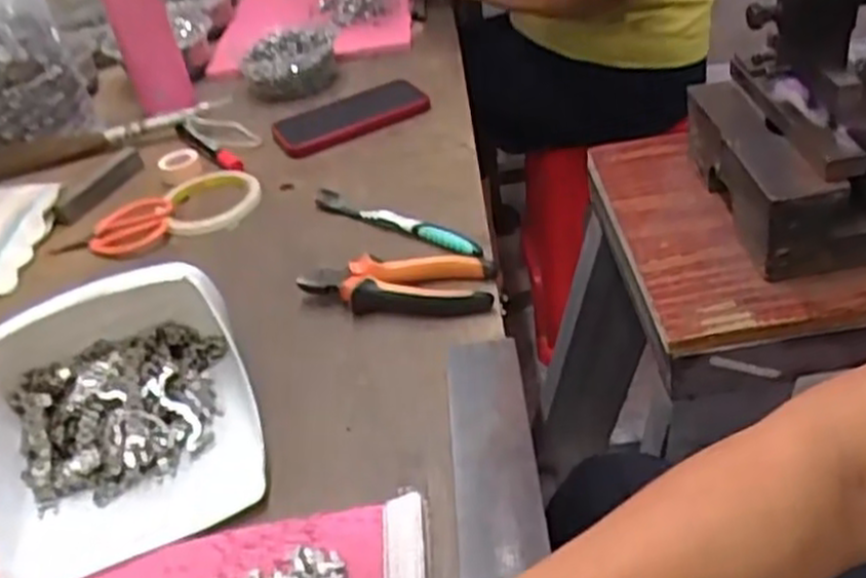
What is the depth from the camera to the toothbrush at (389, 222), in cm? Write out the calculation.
Edges: (317, 197), (483, 251)
True span parallel to the image plane ~ 15.3 cm
Span in the image = sqrt((483 - 317)**2 + (251 - 197)**2) = 175 px
Focal length ~ 800 px
Distance = focal length * true span / span in the image = 800 * 15.3 / 175 = 69.9 cm
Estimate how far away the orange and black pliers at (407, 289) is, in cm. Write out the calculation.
Edges: (296, 279), (491, 277)
True span parallel to the image plane ~ 15.0 cm
Span in the image = sqrt((491 - 296)**2 + (279 - 277)**2) = 195 px
Distance = focal length * true span / span in the image = 800 * 15.0 / 195 = 61.5 cm
